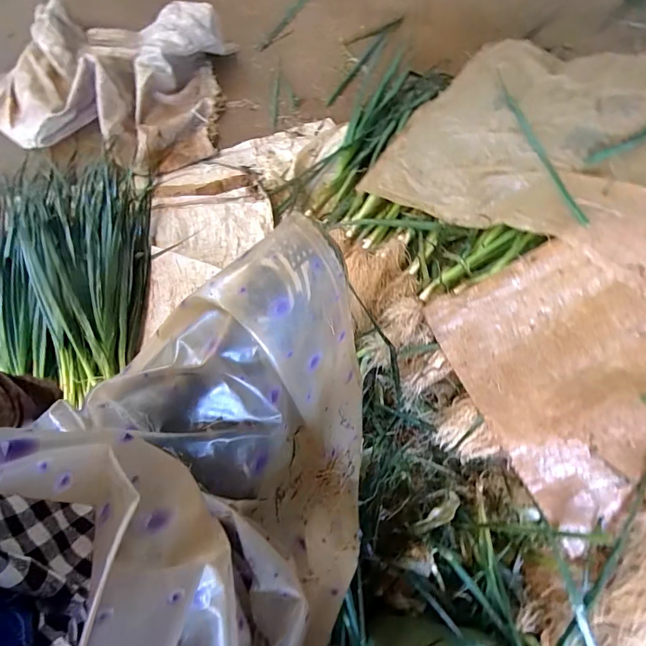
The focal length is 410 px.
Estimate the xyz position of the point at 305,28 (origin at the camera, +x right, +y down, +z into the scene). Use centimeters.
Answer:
(-5.3, -84.1, 116.0)

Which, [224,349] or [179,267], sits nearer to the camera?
[224,349]

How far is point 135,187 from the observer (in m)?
0.991

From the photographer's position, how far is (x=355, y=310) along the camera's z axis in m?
0.781

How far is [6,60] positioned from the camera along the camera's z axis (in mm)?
1136

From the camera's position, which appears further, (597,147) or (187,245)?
(187,245)

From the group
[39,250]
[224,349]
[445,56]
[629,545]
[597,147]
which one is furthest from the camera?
[445,56]

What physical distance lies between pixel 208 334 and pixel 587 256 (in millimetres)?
552

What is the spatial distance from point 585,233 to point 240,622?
647 mm

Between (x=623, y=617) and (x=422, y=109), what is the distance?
0.924 m

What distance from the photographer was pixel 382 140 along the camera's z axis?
92.7cm

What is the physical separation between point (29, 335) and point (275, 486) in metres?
0.654

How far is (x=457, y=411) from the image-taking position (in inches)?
25.75

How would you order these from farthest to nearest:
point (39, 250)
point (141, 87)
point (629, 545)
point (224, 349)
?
1. point (141, 87)
2. point (39, 250)
3. point (629, 545)
4. point (224, 349)

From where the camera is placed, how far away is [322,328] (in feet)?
1.471

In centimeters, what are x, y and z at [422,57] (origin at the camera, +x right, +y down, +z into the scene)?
(26.7, -72.1, 111.6)

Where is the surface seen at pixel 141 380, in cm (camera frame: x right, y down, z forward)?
(-18.9, 6.0, 41.8)

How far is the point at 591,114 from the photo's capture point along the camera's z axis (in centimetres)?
71.3

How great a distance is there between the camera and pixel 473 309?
63.8 centimetres

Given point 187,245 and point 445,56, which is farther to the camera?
point 445,56

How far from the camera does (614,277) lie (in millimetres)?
613

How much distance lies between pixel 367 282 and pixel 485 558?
49.3 cm

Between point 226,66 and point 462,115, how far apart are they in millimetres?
693
